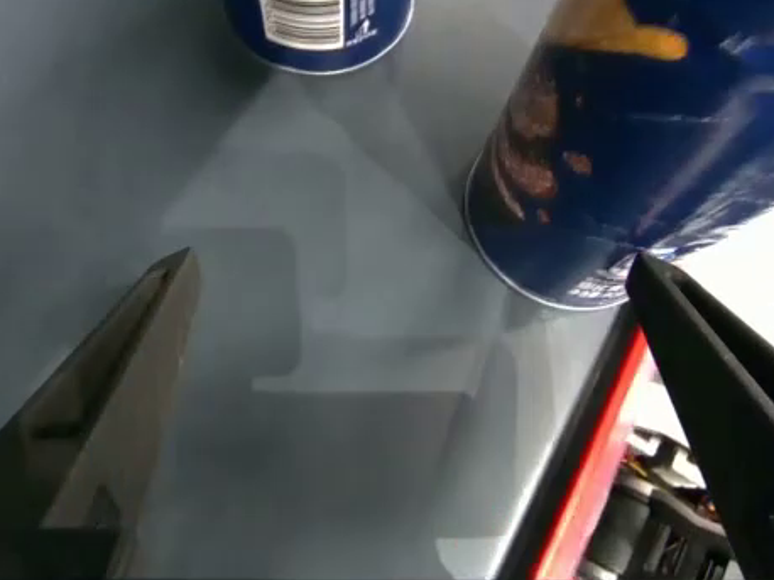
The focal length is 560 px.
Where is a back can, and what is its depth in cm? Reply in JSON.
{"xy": [318, 16], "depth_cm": 15.3}
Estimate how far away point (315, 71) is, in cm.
17.7
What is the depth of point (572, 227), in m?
0.129
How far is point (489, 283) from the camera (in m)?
0.167
